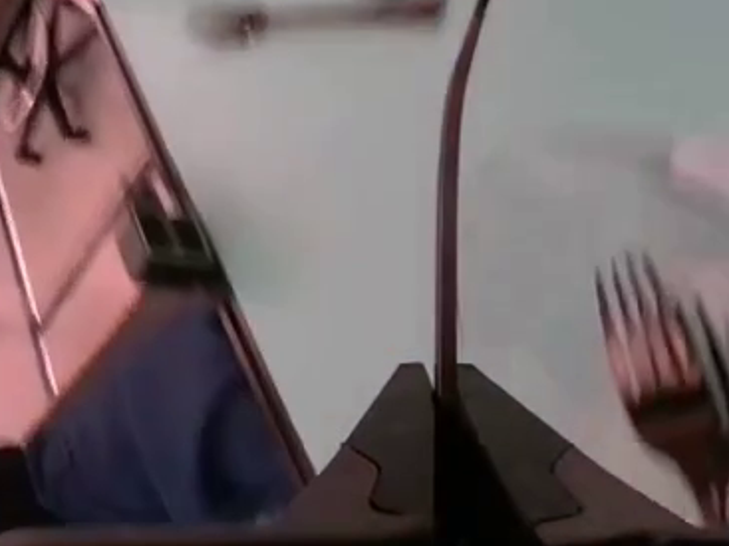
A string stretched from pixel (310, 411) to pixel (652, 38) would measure 24.6 cm.
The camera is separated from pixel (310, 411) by 35.7 cm.
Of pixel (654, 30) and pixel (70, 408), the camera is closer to pixel (654, 30).
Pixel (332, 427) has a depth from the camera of 34.5 cm.
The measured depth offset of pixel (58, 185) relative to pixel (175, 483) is 203.6 cm.
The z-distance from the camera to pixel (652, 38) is 25.7 cm.
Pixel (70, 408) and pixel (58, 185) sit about 217.2 cm from each other.
